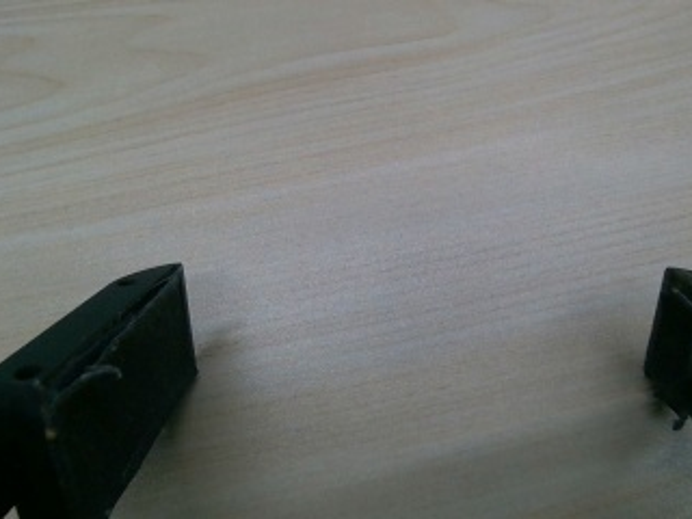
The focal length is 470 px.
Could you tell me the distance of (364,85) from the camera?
0.13 meters

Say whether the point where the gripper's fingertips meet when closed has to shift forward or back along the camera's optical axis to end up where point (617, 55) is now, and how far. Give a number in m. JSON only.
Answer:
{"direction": "forward", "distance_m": 0.018}

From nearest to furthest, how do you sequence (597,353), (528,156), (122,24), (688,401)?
(688,401)
(597,353)
(528,156)
(122,24)

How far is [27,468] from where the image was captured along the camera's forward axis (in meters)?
0.06

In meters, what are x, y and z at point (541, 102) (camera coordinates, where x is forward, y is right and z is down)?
(0.125, 0.054, -0.043)

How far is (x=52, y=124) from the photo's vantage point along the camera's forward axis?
13.4cm

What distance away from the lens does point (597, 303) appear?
0.334 feet

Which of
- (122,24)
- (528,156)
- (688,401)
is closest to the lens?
(688,401)

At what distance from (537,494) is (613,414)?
0.02 metres

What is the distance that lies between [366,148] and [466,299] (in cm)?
4.8

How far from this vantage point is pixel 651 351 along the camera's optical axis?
0.285ft

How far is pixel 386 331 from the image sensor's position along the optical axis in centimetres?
10.3

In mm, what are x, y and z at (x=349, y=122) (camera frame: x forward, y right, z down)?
(127, 1, -37)

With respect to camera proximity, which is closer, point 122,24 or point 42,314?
point 42,314

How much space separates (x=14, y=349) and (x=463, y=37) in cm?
14.2

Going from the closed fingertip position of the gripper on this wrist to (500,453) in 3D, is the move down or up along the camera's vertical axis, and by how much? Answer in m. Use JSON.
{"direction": "down", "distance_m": 0.030}

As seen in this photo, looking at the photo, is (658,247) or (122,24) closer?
(658,247)

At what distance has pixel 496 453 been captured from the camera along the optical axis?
90 millimetres

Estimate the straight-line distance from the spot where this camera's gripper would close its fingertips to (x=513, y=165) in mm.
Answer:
41

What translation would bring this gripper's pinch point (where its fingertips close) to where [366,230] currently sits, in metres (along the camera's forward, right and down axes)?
(0.001, -0.012, -0.015)

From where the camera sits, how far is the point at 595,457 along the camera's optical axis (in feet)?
0.29

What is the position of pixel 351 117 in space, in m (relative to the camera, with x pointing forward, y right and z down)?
(0.127, 0.002, -0.038)

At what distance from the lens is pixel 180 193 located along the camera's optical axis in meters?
0.12

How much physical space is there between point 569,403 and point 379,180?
0.220ft

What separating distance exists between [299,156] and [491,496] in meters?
0.09

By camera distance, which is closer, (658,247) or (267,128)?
(658,247)
